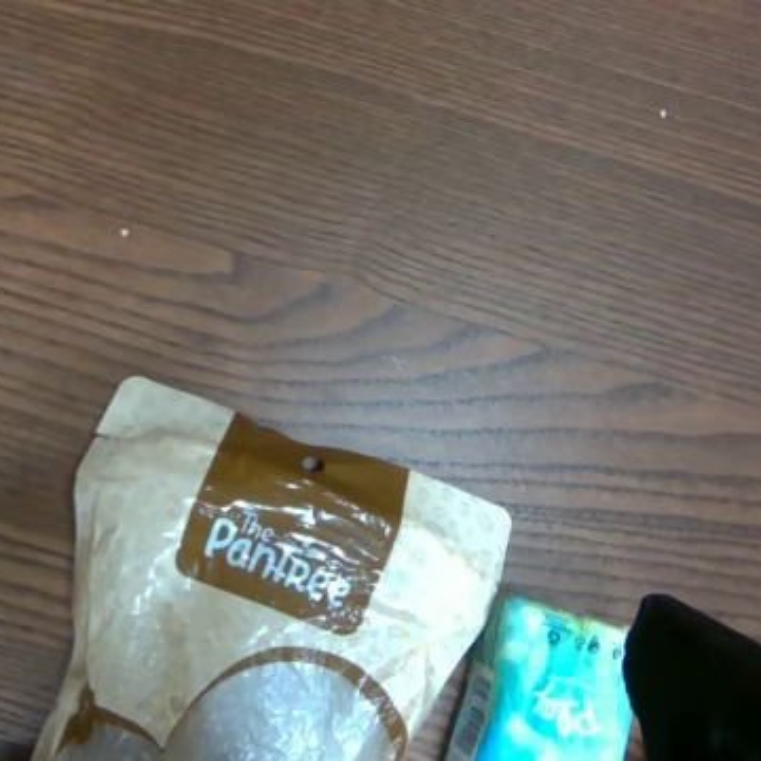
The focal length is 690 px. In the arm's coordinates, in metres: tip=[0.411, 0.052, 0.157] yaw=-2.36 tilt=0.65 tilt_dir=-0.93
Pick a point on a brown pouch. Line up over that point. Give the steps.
Brown pouch: at (258, 603)
Spot straight below the gripper: (248, 557)
Gap right in the picture ≈ 0.004 m
Gap up in the picture ≈ -0.014 m
Picture right, in the arm's axes = (cos(yaw), sin(yaw)) = (cos(-2.36), sin(-2.36)) = (-0.710, -0.704)
Picture up, in the arm's axes = (-sin(yaw), cos(yaw)) = (0.704, -0.710)
Move = gap right * picture right + gap up * picture up = 0.004 * (-0.710, -0.704) + (-0.014) * (0.704, -0.710) = (-0.013, 0.007) m
Target = tip + move = (0.411, 0.052) + (-0.013, 0.007) = (0.398, 0.059) m
Length of the move = sqrt((-0.013)^2 + 0.007^2) = 0.015 m
Already lined up (within 0.02 m)? 0.015 < 0.02, so yes
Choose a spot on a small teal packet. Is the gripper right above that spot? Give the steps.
Small teal packet: at (544, 681)
Spot straight below the gripper: (248, 557)
Gap right in the picture ≈ 0.101 m
Gap up in the picture ≈ -0.041 m
Picture right, in the arm's axes = (cos(yaw), sin(yaw)) = (cos(-2.36), sin(-2.36)) = (-0.710, -0.704)
Picture up, in the arm's axes = (-sin(yaw), cos(yaw)) = (0.704, -0.710)
Move = gap right * picture right + gap up * picture up = 0.101 * (-0.710, -0.704) + (-0.041) * (0.704, -0.710) = (-0.101, -0.042) m
Target = tip + move = (0.411, 0.052) + (-0.101, -0.042) = (0.310, 0.010) m
Length of the move = sqrt((-0.101)^2 + (-0.042)^2) = 0.109 m
Lined up (within 0.02 m)? 0.109 >= 0.02, so no
